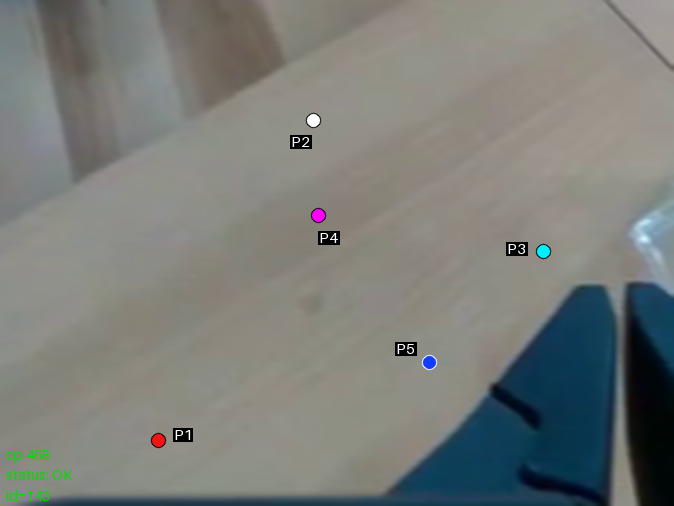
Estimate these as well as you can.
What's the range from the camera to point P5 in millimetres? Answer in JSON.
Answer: {"estimate_mm": 278}
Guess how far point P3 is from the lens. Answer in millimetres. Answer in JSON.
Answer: {"estimate_mm": 292}
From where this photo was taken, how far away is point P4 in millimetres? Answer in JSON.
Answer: {"estimate_mm": 295}
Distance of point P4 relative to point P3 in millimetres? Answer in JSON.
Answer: {"estimate_mm": 79}
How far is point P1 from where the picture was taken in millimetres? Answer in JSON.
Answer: {"estimate_mm": 269}
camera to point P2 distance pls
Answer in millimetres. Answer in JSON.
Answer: {"estimate_mm": 307}
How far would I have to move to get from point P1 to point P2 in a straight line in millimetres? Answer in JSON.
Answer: {"estimate_mm": 116}
